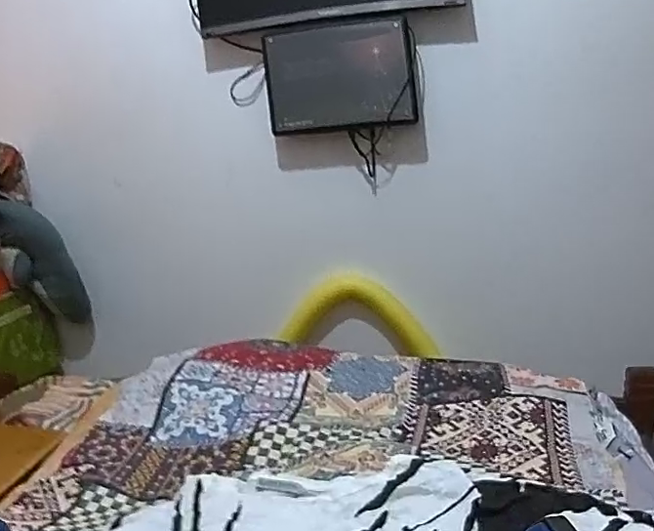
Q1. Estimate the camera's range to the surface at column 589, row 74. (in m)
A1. It's 1.510 metres away.

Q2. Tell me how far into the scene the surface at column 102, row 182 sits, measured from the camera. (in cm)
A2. The surface at column 102, row 182 sits about 182.2 centimetres away.

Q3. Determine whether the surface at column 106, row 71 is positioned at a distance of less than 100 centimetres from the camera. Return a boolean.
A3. False

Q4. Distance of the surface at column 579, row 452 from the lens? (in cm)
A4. That's 71.6 centimetres.

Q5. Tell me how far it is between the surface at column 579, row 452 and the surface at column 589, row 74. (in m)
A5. My estimate is 1.178 metres.

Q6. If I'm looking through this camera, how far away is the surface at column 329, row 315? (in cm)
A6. 175.1 centimetres.

